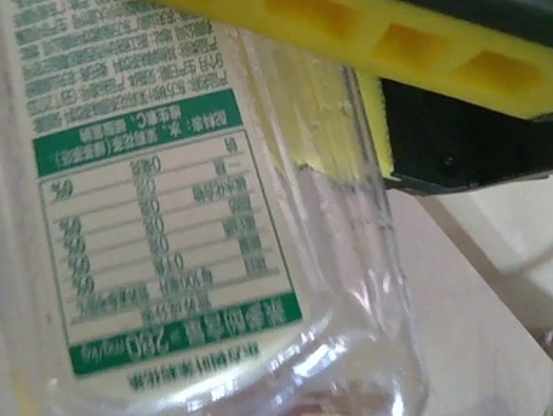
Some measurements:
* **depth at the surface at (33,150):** 69 millimeters
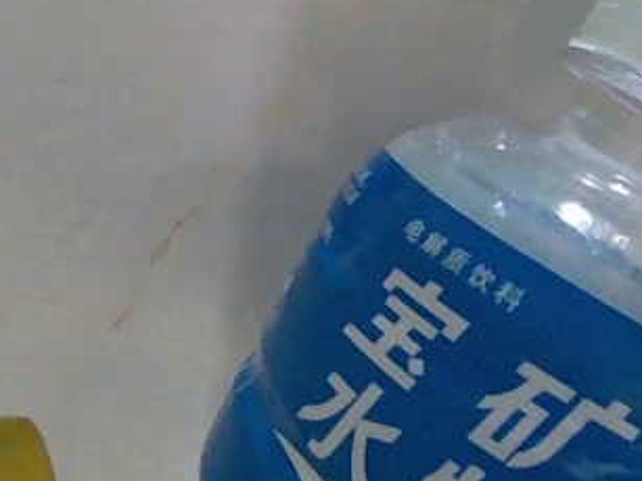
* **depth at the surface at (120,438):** 147 millimeters
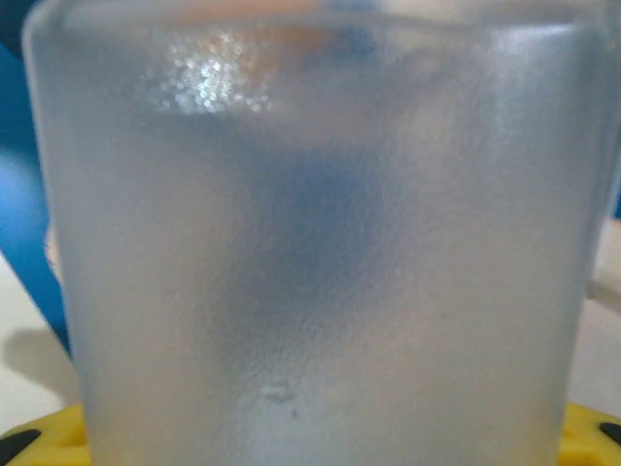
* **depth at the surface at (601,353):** 610 millimeters
